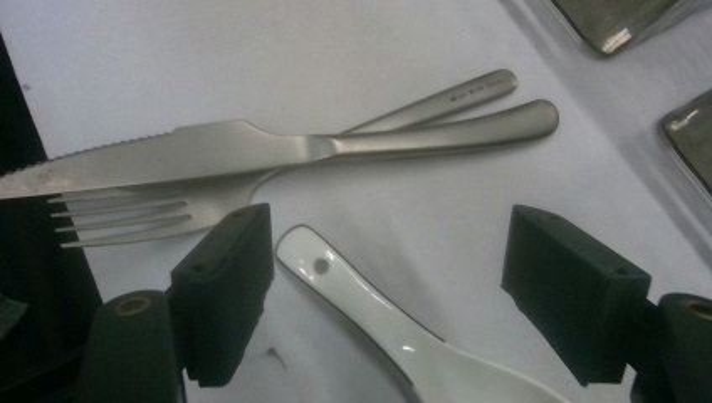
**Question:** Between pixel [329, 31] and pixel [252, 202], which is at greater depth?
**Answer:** The more distant is pixel [329, 31].

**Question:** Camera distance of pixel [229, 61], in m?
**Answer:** Close to 0.163 m.

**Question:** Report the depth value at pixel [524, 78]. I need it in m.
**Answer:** Looks like 0.177 m.

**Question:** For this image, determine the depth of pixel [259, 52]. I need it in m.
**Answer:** It's roughly 0.166 m from the lens.

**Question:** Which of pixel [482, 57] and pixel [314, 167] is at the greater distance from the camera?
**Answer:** Pixel [482, 57].

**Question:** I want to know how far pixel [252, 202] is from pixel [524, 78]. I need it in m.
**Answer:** It's about 0.141 m.

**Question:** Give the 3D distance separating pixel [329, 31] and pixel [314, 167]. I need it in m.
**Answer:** My estimate is 0.070 m.

